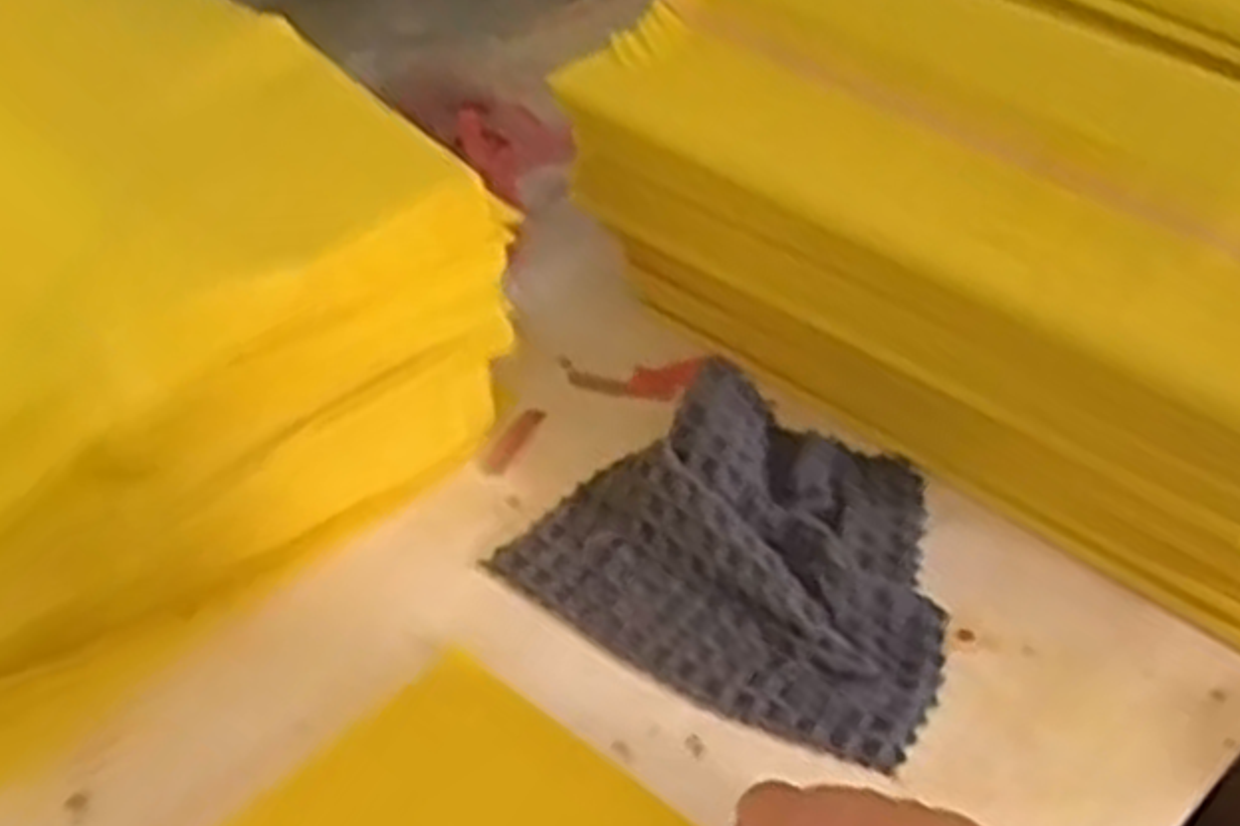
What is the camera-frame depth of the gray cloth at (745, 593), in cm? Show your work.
Edges: (520, 533), (912, 753)
True size parallel to the image plane ≈ 19.2 cm
Size in pixels = √((912 − 520)² + (753 − 533)²) = 450 px
Focal length ≈ 1500 px
Distance from the camera = focal length × true size / size in pixels = 1500 × 19.2 / 450 = 64.0 cm
